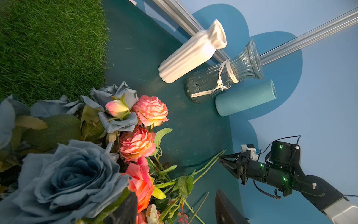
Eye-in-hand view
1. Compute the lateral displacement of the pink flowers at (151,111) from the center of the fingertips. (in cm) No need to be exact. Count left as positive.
4
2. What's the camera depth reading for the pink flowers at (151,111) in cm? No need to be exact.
22
